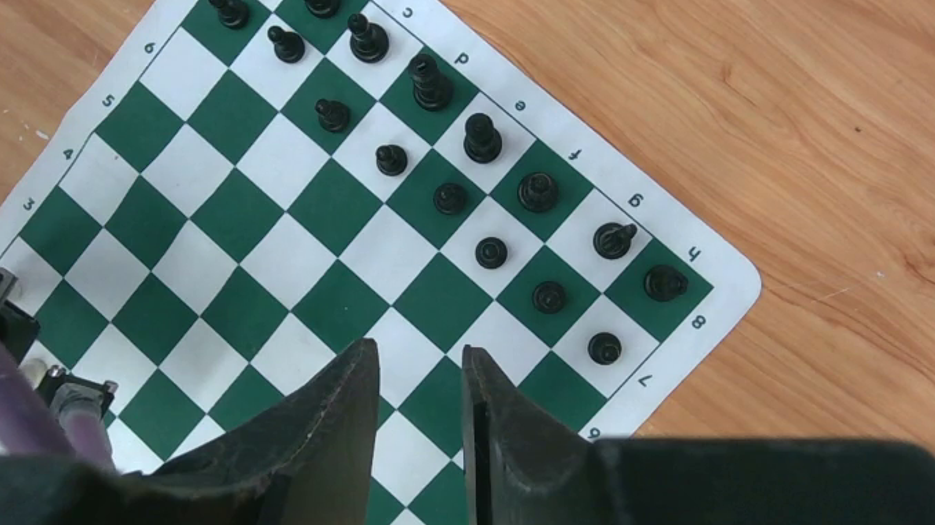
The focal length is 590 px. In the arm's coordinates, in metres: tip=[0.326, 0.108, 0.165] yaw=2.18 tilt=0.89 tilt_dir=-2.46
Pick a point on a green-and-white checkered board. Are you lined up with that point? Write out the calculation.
Green-and-white checkered board: at (213, 244)
Going straight down, the gripper lands at: (459, 323)
Gap right in the picture ~ -0.131 m
Gap up in the picture ~ 0.043 m
Picture right, in the arm's axes = (cos(yaw), sin(yaw)) = (cos(2.18), sin(2.18)) = (-0.572, 0.820)
Picture up, in the arm's axes = (-sin(yaw), cos(yaw)) = (-0.820, -0.572)
Move = gap right * picture right + gap up * picture up = -0.131 * (-0.572, 0.820) + 0.043 * (-0.820, -0.572) = (0.040, -0.132) m
Target = tip + move = (0.326, 0.108) + (0.040, -0.132) = (0.366, -0.024) m
Length of the move = sqrt(0.040**2 + (-0.132)**2) = 0.138 m
Lined up (within 0.02 m)? 0.138 >= 0.02, so no
